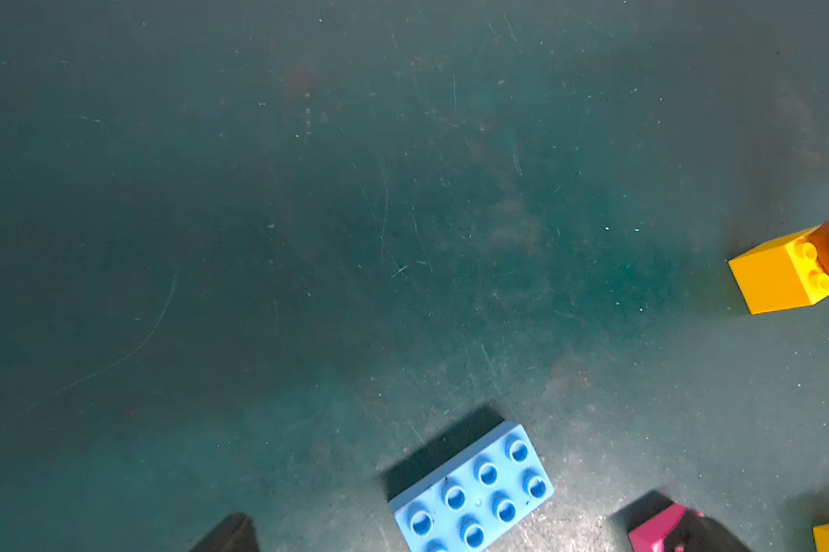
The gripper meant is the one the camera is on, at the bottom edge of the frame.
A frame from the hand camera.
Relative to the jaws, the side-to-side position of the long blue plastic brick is 0.007 m to the right.
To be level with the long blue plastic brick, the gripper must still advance 0.075 m.
